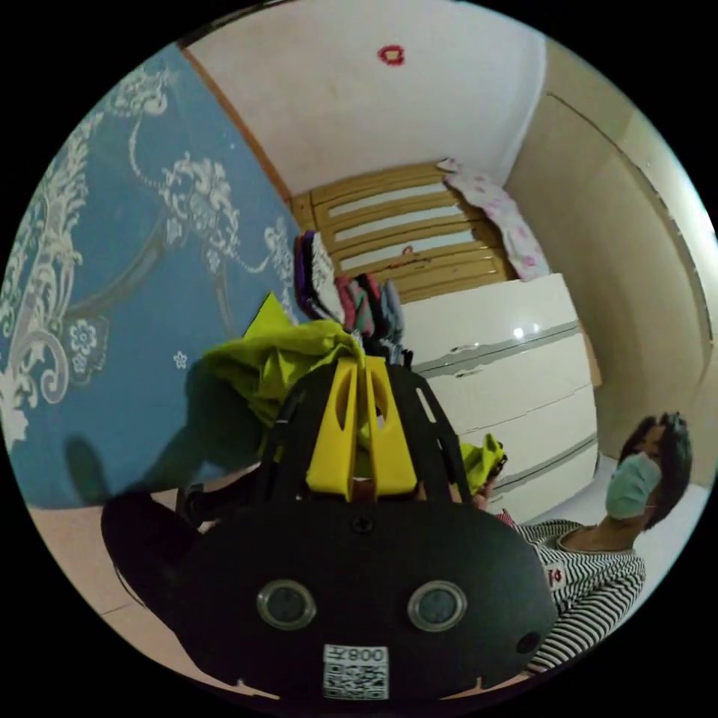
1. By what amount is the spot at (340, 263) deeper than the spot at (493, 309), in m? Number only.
0.44
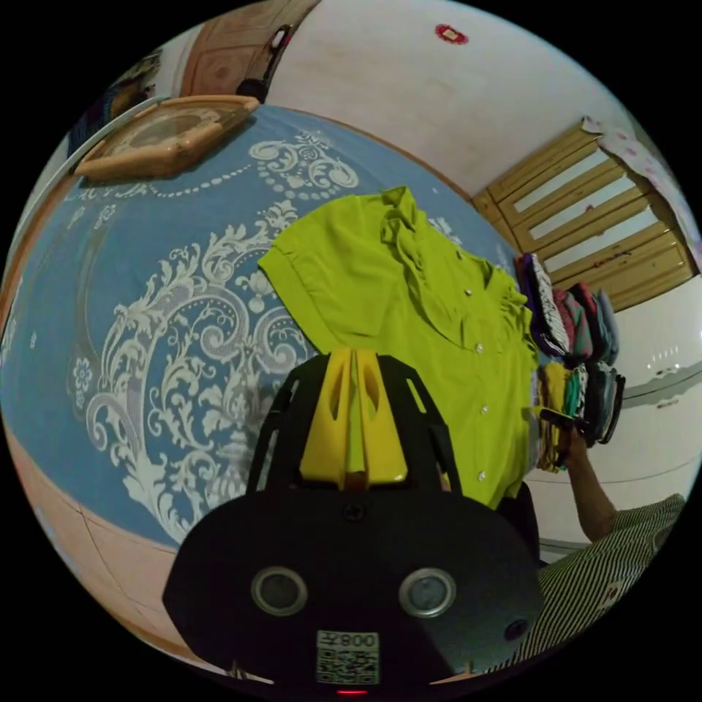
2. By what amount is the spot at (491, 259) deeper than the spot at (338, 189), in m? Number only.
0.28
